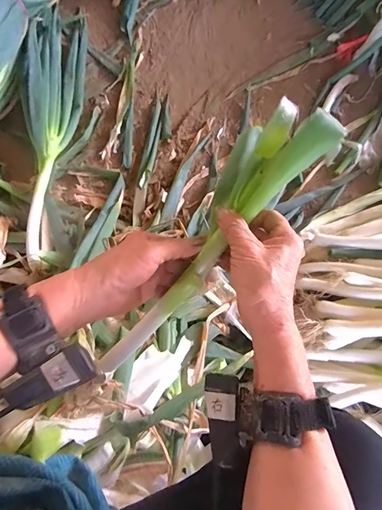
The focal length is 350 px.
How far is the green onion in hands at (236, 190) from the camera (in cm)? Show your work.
Opposite edges: (97, 364), (339, 122)
Actual size ~ 36.7 cm
Apparent size = sqrt((339 - 97)**2 + (364 - 122)**2) = 342 px
Distance from the camera = focal length * actual size / apparent size = 350 * 36.7 / 342 = 37.6 cm
